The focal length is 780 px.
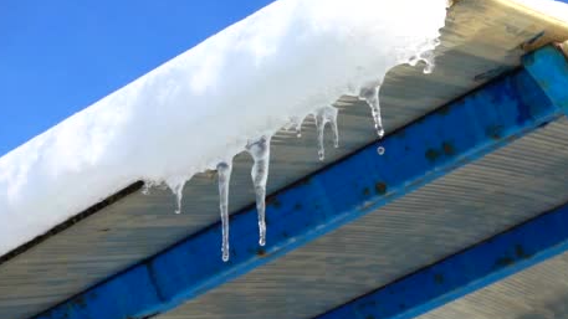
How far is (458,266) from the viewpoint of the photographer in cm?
439

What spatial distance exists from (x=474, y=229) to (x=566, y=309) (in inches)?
73.6

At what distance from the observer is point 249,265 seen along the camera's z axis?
11.6 feet

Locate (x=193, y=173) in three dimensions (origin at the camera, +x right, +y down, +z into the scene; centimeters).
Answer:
(-29, 4, 253)

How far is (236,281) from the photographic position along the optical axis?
4213 millimetres

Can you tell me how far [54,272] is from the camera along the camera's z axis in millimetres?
3498

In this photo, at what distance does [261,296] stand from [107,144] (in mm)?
1978

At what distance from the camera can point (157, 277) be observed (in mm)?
3702

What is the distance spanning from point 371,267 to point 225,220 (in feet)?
5.64

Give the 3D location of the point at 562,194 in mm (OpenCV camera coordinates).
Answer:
(1443, 181, 3999)

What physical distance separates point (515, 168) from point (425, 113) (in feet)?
2.68

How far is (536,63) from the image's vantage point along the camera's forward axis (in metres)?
2.63

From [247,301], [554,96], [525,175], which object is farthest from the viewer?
[247,301]

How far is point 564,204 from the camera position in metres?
4.10

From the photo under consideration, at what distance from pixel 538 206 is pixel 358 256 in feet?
3.28

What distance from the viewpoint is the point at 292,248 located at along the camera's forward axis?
11.5 ft

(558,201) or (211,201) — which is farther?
(558,201)

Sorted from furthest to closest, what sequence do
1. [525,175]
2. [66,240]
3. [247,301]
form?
[247,301], [525,175], [66,240]

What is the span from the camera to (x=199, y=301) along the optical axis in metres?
4.35

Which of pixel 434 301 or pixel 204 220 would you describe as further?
pixel 434 301

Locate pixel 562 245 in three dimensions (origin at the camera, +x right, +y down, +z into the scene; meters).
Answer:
(1.46, 0.45, 4.05)

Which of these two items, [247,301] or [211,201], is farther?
[247,301]

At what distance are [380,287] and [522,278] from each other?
3.60 ft
